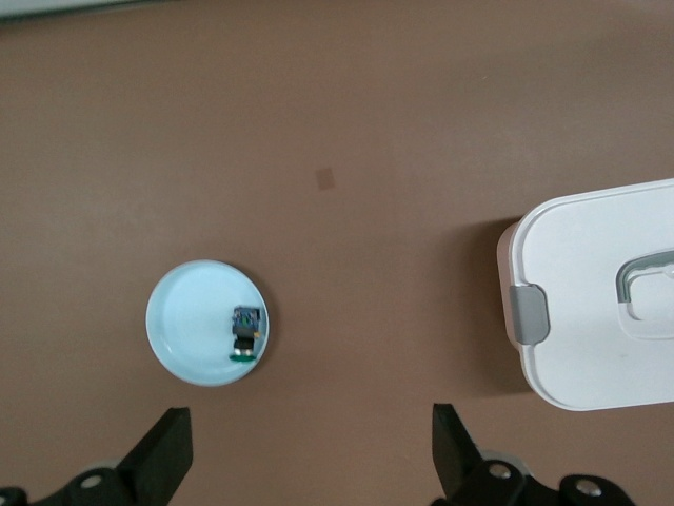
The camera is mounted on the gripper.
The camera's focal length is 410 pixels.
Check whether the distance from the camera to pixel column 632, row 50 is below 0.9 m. Yes.
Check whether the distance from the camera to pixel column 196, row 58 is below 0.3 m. No.
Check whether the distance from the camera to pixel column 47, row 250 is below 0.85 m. Yes.
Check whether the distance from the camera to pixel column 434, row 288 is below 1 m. Yes.
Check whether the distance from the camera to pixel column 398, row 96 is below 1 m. Yes.
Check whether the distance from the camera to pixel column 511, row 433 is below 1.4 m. Yes.
